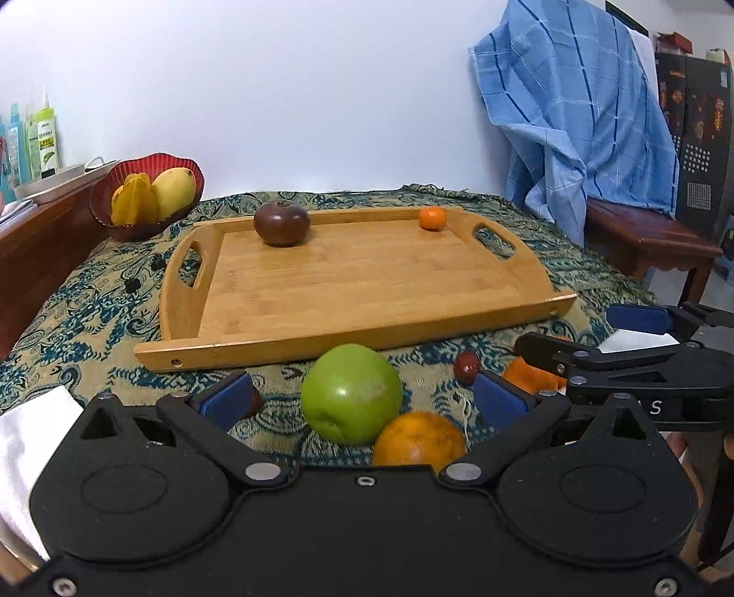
camera-to-spot at (x=537, y=137) distance	63.4 cm.
proximity winner the spot at (x=455, y=448) vs the spot at (x=288, y=74)	The spot at (x=455, y=448).
range to the spot at (x=89, y=159)	58.9 cm.
the spot at (x=386, y=185) range from camera	81.7 cm.
the spot at (x=491, y=8) depth	62.0 cm.
spatial distance the spot at (x=455, y=448) to the spot at (x=268, y=319)	18.2 cm.
the spot at (x=537, y=137) distance from the spot at (x=386, y=185)	38.2 cm.
